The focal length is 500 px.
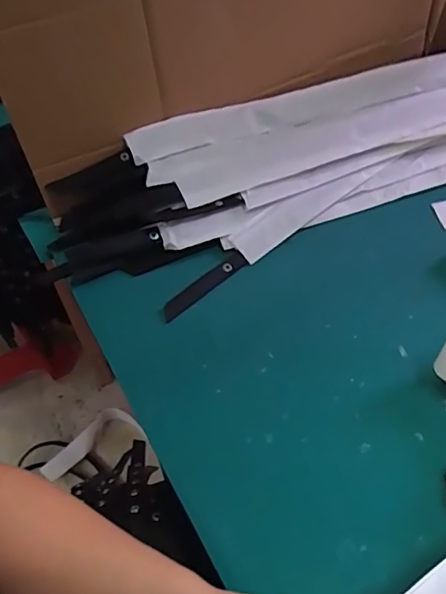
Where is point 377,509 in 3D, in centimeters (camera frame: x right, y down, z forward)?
(13.7, 18.9, 41.8)

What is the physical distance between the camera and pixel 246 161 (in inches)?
26.28

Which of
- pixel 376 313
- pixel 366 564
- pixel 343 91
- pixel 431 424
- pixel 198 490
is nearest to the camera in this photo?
pixel 366 564

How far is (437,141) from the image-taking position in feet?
2.338

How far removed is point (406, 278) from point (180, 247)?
266mm

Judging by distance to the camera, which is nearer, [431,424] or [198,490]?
[198,490]

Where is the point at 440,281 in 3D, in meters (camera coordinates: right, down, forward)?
(0.253, -0.013, 0.596)

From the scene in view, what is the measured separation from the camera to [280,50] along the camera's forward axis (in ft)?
2.930

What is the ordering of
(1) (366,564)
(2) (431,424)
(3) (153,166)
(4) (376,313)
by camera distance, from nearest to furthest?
(1) (366,564)
(2) (431,424)
(4) (376,313)
(3) (153,166)

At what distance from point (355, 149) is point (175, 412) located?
1.376 ft

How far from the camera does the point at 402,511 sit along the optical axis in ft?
1.370

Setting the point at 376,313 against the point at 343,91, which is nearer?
the point at 376,313

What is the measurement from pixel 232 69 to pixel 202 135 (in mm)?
275

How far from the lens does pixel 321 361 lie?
0.518m

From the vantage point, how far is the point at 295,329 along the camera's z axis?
0.542 metres

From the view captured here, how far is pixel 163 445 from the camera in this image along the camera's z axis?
0.457m

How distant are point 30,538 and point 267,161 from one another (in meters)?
0.509

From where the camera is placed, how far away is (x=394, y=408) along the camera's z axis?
0.486 m

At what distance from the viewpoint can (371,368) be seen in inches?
20.26

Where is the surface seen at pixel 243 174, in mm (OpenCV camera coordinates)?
(26, -142, 649)

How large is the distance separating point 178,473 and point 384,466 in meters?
0.192

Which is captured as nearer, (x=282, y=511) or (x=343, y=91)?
(x=282, y=511)

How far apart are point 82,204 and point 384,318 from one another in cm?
39.4
